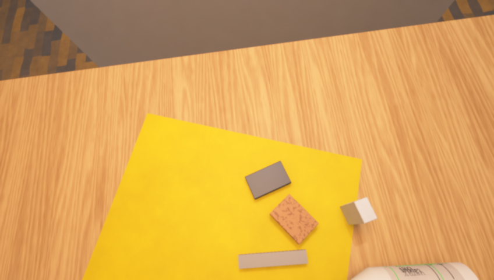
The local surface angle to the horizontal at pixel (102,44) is 90°.
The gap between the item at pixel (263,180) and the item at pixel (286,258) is 74 mm.
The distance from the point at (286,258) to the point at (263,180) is 111 mm.
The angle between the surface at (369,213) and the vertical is 90°.
